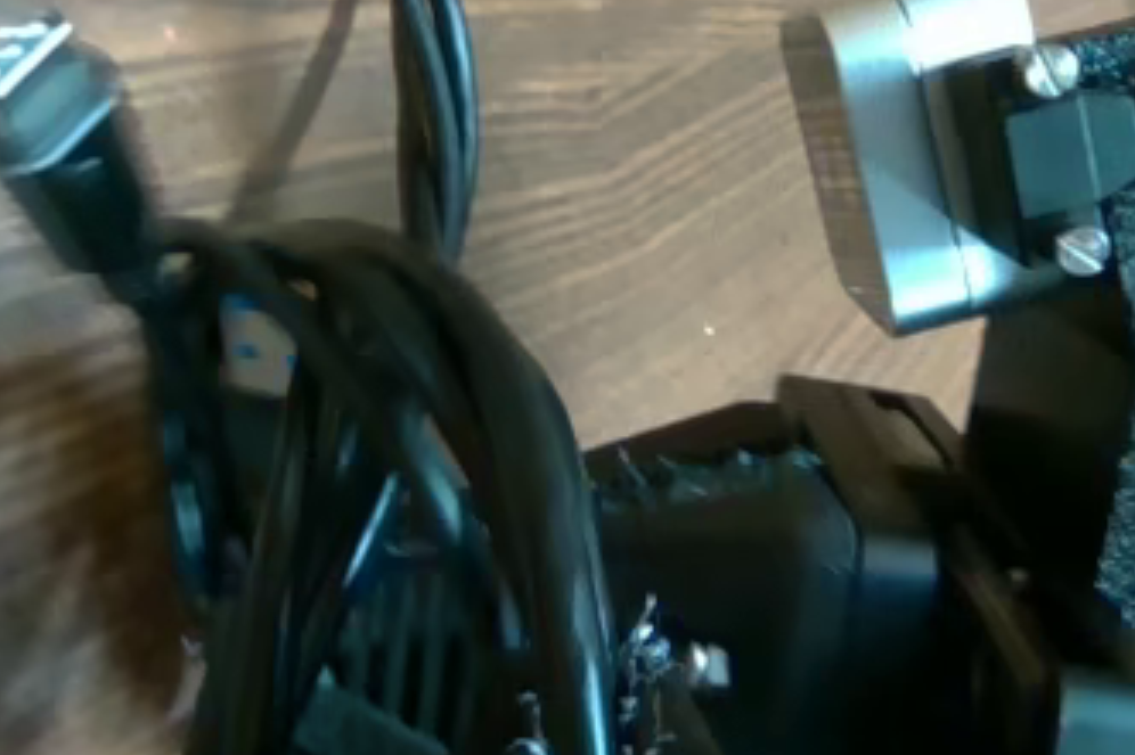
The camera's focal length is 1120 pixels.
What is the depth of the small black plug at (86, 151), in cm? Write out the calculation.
Actual span ≈ 1.6 cm
Edge pixels: (17, 202), (125, 123)
Apparent span = sqrt((125 - 17)^2 + (202 - 123)^2) = 134 px
Depth = focal length * actual span / apparent span = 1120 * 1.6 / 134 = 13.4 cm
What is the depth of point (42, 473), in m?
0.15
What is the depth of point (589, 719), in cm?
8.0
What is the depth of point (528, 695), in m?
0.08
